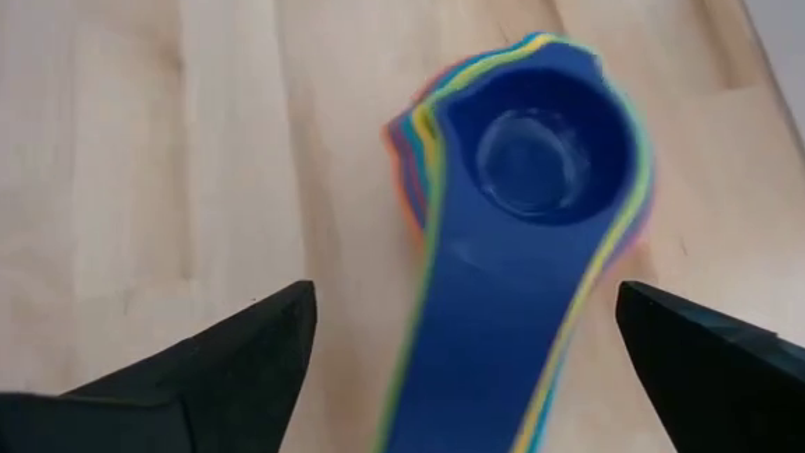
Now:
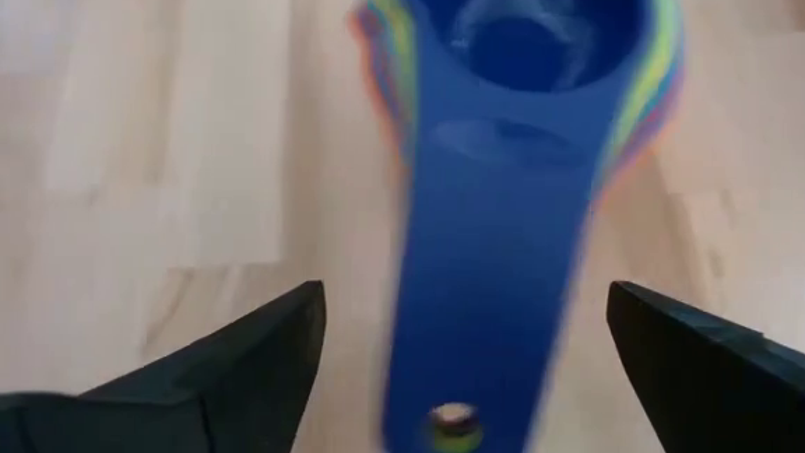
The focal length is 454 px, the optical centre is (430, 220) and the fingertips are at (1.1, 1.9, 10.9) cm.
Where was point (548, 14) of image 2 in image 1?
[555, 138]
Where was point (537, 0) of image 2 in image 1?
[546, 126]
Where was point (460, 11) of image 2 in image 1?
[484, 135]
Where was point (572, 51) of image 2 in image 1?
[572, 170]
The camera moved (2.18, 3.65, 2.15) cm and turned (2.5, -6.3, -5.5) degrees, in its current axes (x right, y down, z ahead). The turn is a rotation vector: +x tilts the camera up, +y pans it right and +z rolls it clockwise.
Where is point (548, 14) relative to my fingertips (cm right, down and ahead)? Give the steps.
In image 1: (555, 138)
Lens distortion: small
With the camera's turn undone = (555, 138) rotated by (-2.5, 6.3, 5.5) degrees = (616, 171)
Disparity in y = 171 - 14 = 157 px
Pixels from centre = 171 - 220 = -49 px
Depth = (focal length × move down - pixels from centre × move ahead) / disparity = (454 × 3.65 - (-49) × 2.15) / 157 = (1657.1 - (-105.35)) / 157 = 1762.45 / 157 = 11.2 cm
Right of the camera = (x - centre x) × depth / focal length = (548 - 430) × 11.2 / 454 = 2.9 cm
Down from the camera = (y - centre y) × depth / focal length = (14 - 220) × 11.2 / 454 = -5.1 cm
From the fingertips = (right, down, depth) - fingertips = (2.9, -5.1, 11.2) - (1.1, 1.9, 10.9) = (1.8, -7.0, 0.3) cm
Between the fingers? no
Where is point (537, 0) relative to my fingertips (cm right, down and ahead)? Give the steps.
In image 1: (546, 126)
Lens distortion: small
With the camera's turn undone = (546, 126) rotated by (-2.5, 6.3, 5.5) degrees = (608, 158)
Disparity in y = 158 - 0 = 158 px
Pixels from centre = 158 - 220 = -62 px
Depth = (focal length × move down - pixels from centre × move ahead) / disparity = (454 × 3.65 - (-62) × 2.15) / 158 = (1657.1 - (-133.3)) / 158 = 1790.4 / 158 = 11.3 cm
Right of the camera = (x - centre x) × depth / focal length = (537 - 430) × 11.3 / 454 = 2.7 cm
Down from the camera = (y - centre y) × depth / focal length = (0 - 220) × 11.3 / 454 = -5.5 cm
From the fingertips = (right, down, depth) - fingertips = (2.7, -5.5, 11.3) - (1.1, 1.9, 10.9) = (1.6, -7.4, 0.4) cm
Between the fingers? no
